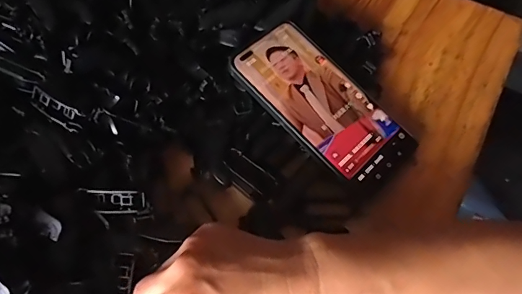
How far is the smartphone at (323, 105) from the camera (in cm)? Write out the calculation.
Edges: (251, 43), (387, 177)
Real span across the line of sight ≈ 16.2 cm
Apparent span = √((387 − 251)² + (177 − 43)²) = 191 px
Focal length ≈ 430 px
Depth = focal length × real span / apparent span = 430 × 16.2 / 191 = 36.5 cm
